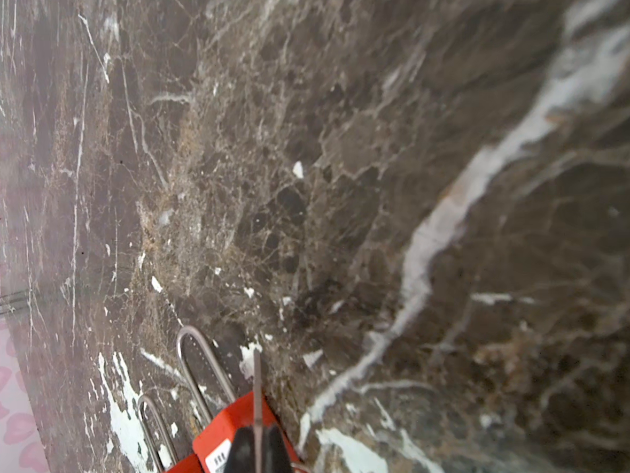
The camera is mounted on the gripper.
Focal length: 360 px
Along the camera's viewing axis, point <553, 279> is 8.2 centimeters out.
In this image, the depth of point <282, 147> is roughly 12.1 centimeters.
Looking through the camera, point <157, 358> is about 20.6 centimeters away.
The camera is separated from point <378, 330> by 10.9 centimeters.
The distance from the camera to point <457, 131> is 8.9 centimeters.
